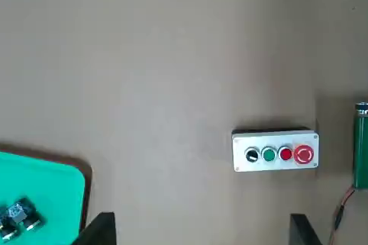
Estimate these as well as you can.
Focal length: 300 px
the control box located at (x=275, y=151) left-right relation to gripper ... right
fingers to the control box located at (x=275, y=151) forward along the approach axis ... 42.7 cm
